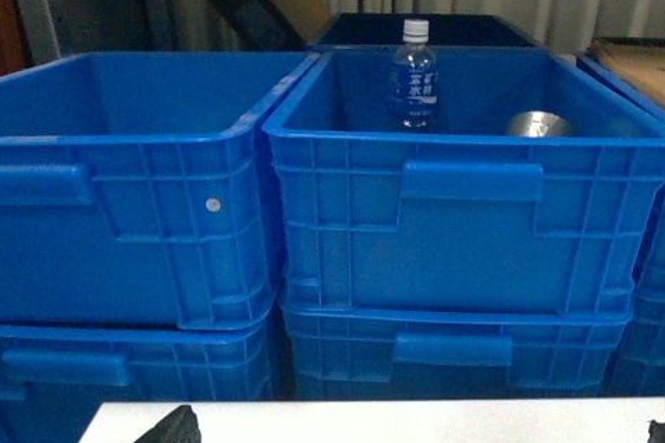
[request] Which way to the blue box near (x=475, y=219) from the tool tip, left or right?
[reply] right
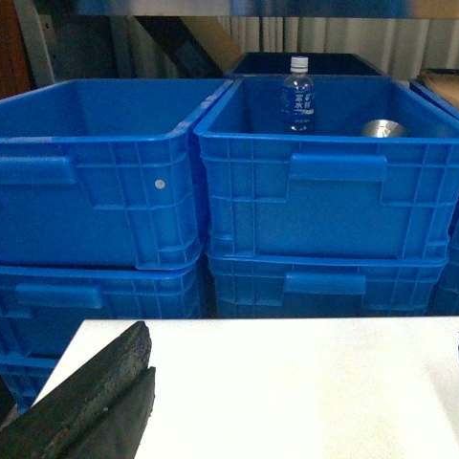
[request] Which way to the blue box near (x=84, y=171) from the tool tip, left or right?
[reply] left
